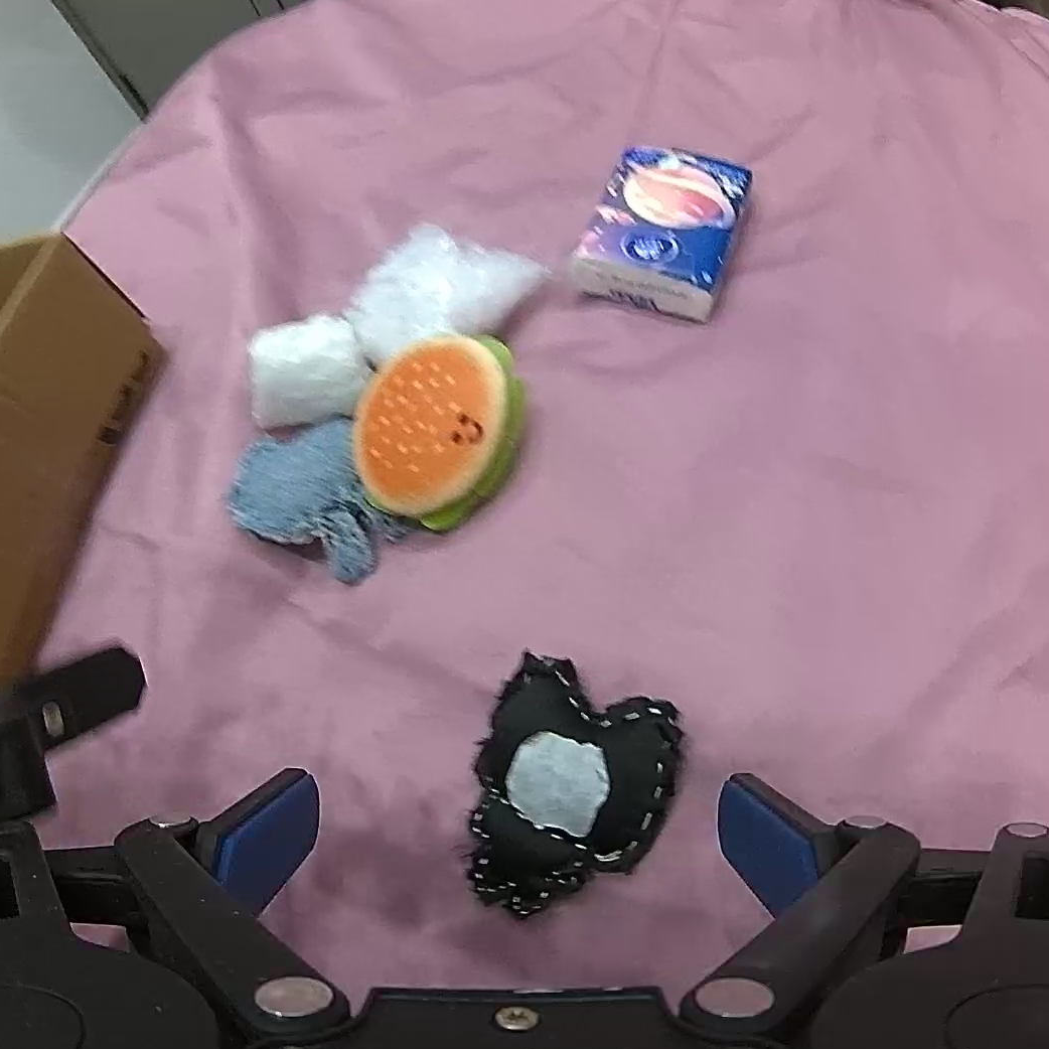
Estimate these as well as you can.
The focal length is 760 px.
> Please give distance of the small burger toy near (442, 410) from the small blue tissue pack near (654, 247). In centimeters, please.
My estimate is 9.5cm.
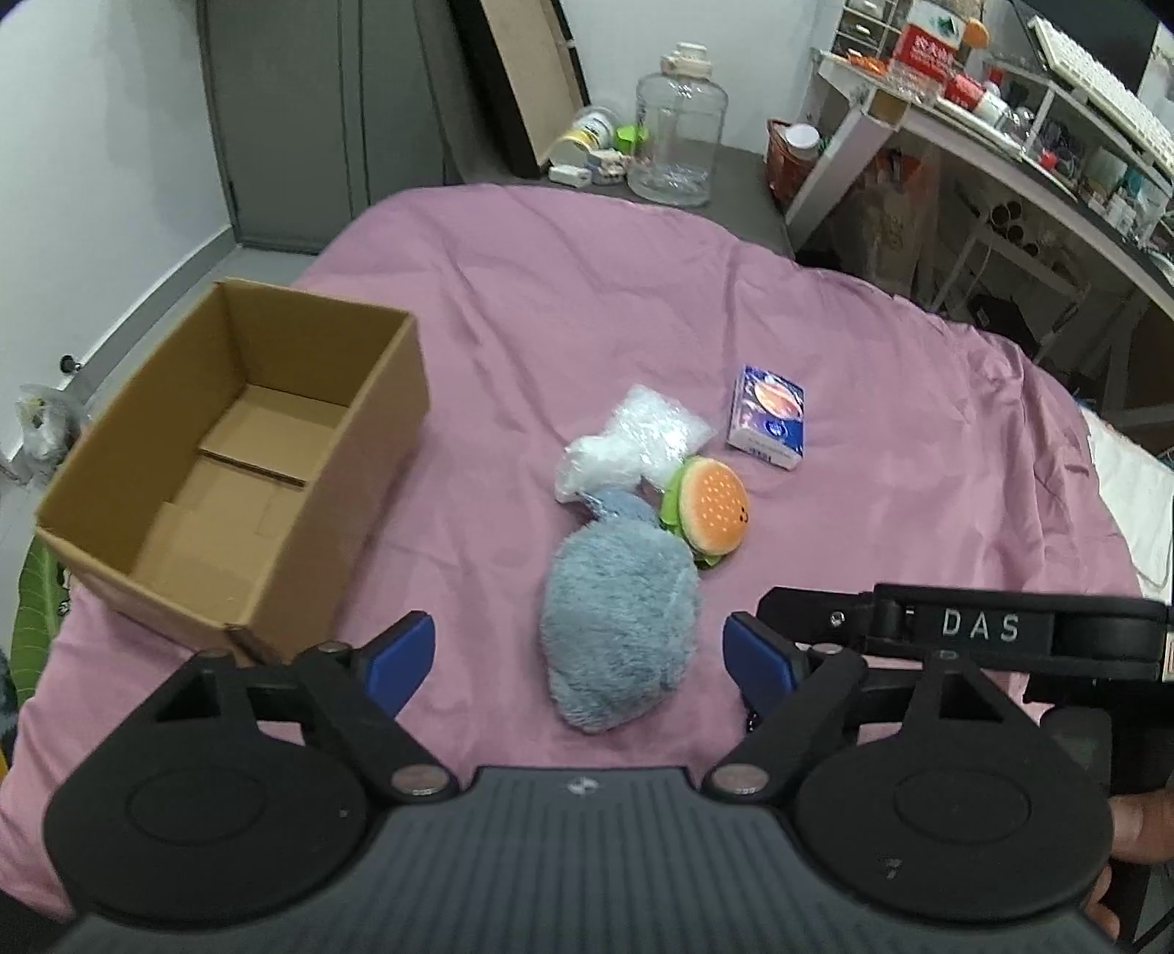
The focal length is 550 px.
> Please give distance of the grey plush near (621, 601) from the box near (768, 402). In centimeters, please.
My estimate is 21.0cm.
